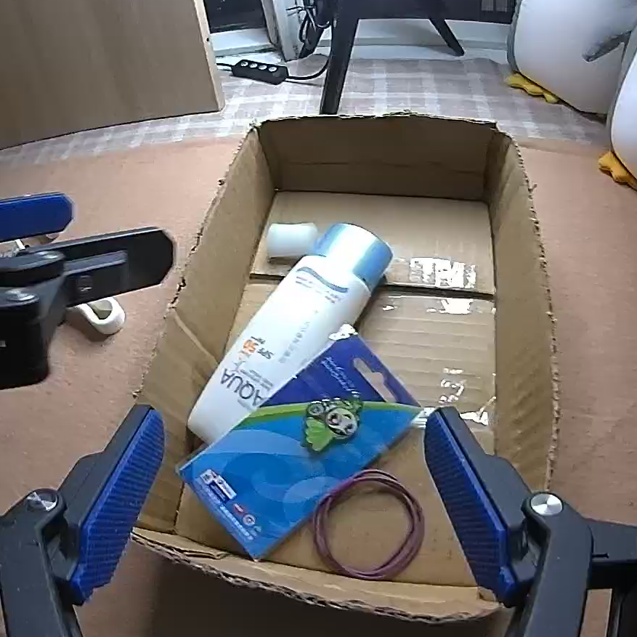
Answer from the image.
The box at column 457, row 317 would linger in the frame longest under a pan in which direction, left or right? right
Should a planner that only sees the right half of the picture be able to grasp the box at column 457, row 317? yes
